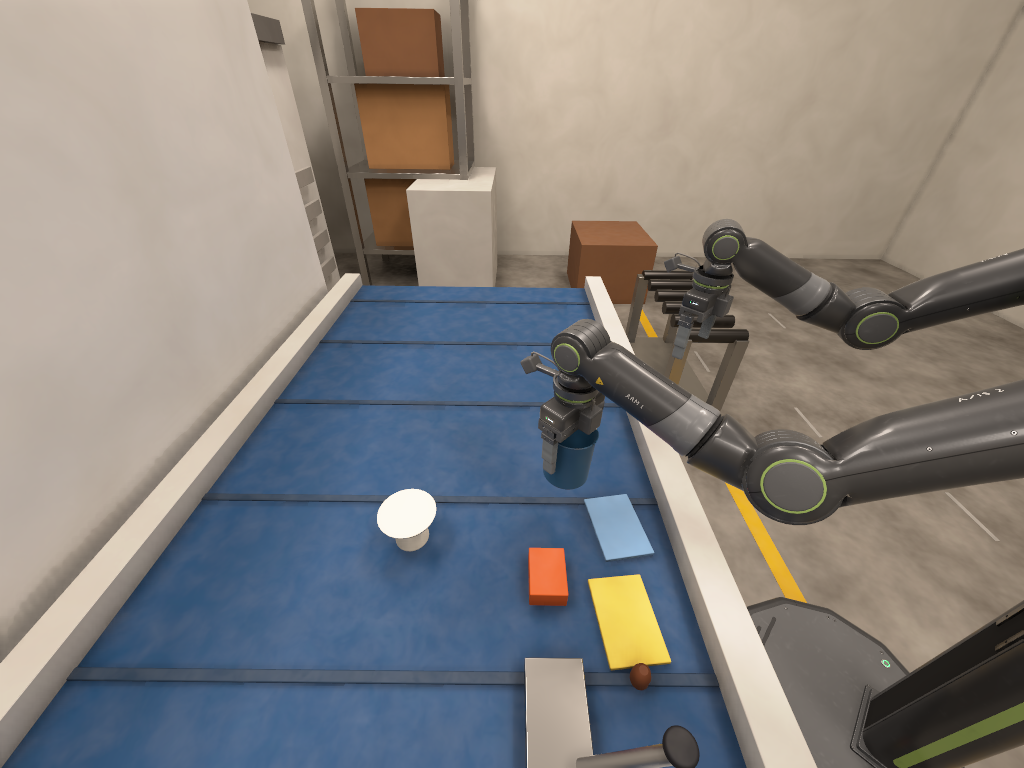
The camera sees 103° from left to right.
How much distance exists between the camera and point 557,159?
389.0cm

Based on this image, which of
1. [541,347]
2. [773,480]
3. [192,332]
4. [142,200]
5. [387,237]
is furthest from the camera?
[387,237]

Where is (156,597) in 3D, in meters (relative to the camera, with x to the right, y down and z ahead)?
(-0.570, 0.342, 0.650)

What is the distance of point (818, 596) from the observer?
1.505 meters

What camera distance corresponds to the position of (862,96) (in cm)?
358.4

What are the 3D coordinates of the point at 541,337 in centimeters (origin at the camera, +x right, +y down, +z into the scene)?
(9.7, -15.2, 132.7)

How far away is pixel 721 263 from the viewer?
0.728 m

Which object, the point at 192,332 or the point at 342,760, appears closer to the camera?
the point at 342,760

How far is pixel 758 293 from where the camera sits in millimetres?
3691

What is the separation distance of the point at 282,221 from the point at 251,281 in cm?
26.4

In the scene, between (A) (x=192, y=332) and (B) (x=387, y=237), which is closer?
(A) (x=192, y=332)

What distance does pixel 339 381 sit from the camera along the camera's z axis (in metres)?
1.121

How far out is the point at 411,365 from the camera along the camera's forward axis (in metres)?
1.188

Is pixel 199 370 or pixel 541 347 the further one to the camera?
pixel 541 347

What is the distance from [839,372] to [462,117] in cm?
314.1

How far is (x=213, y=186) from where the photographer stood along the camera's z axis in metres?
0.956

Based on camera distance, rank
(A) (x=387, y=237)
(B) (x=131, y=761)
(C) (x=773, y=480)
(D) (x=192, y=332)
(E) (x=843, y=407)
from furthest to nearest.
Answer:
(A) (x=387, y=237) → (E) (x=843, y=407) → (D) (x=192, y=332) → (B) (x=131, y=761) → (C) (x=773, y=480)

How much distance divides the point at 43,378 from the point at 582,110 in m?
4.136

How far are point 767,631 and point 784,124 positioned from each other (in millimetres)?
4371

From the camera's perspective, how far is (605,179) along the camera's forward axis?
399.2 cm

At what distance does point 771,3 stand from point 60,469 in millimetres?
4941

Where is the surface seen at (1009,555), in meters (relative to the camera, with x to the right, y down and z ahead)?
(2.019, 0.696, 1.646)

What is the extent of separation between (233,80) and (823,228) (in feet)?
17.056
